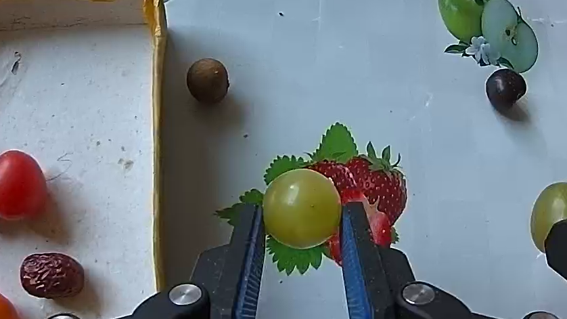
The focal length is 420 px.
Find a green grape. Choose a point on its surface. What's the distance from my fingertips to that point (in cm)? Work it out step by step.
Where the fingertips would meet: pixel (299, 215), depth: about 13.1 cm
Green grape: pixel (302, 208), depth: about 11.3 cm
Ahead = object depth - fingertip depth = 11.3 - 13.1 = -1.8 cm
Right of the fingertips: about 0.1 cm
Down from the fingertips: about -0.7 cm
Total distance = sqrt(ahead^2 + right^2 + down^2) = sqrt((-1.8)^2 + 0.1^2 + (-0.7)^2) = 1.9 cm
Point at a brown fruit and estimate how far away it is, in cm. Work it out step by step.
Position in the image: (207, 80)
Opposite edges: (204, 58), (210, 105)
Span in pixels = sqrt((210 - 204)^2 + (105 - 58)^2) = 47 px
Physical span: about 2.3 cm
Depth = focal length * physical span / span in pixels = 420 * 2.3 / 47 = 20.6 cm
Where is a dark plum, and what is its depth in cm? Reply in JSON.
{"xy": [505, 89], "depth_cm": 23.5}
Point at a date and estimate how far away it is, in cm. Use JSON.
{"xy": [51, 275], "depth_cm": 13.9}
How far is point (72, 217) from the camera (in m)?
0.167
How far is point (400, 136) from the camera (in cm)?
22.5
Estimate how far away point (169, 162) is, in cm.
19.2
